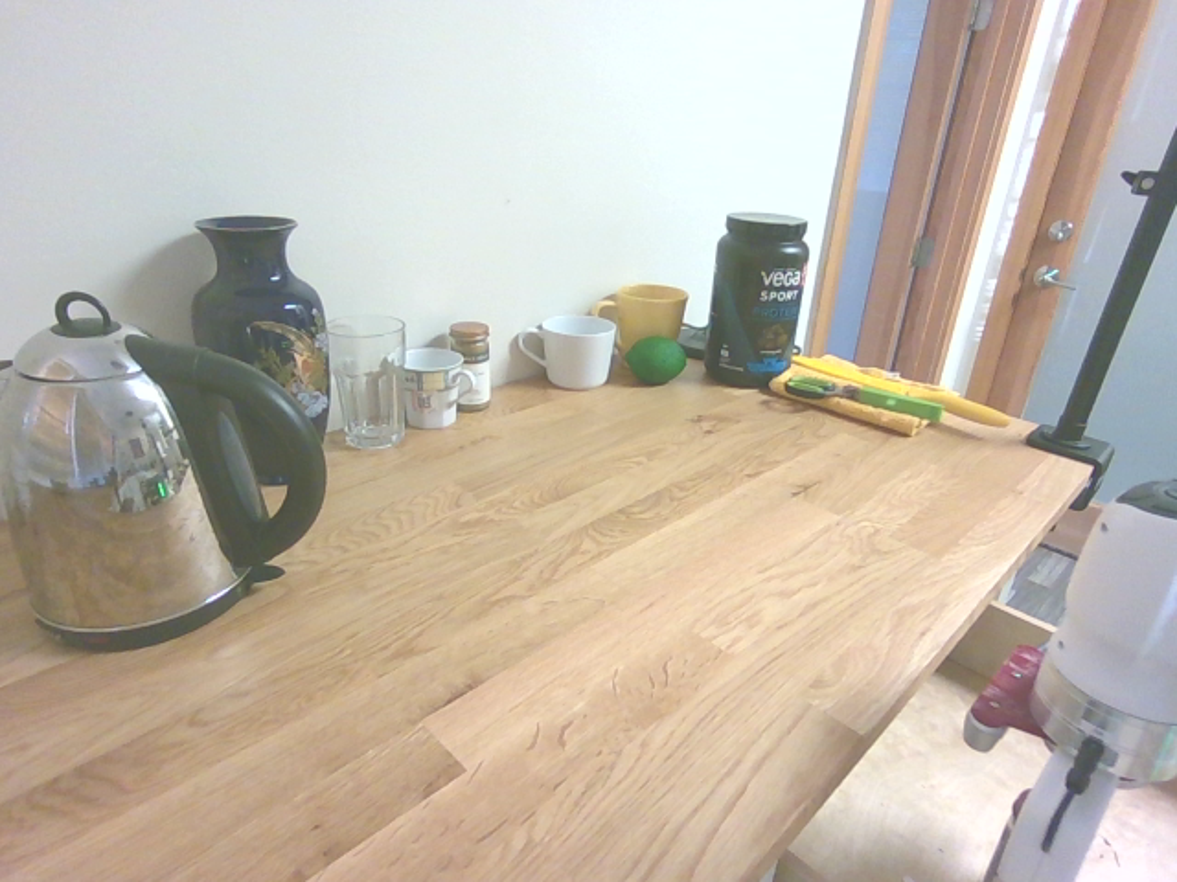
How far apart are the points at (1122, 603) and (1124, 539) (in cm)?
3.7
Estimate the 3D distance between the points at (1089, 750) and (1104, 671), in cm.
5.2
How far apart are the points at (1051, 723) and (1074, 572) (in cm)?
9.9
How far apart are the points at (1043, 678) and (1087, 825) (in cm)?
8.7
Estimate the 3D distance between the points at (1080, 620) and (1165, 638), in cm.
4.3
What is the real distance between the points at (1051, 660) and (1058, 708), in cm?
2.9
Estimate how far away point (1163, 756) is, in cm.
42.2
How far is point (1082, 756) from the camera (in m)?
0.432
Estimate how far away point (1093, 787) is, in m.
0.432
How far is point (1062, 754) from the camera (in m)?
0.455
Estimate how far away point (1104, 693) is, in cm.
42.6
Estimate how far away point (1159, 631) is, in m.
0.397
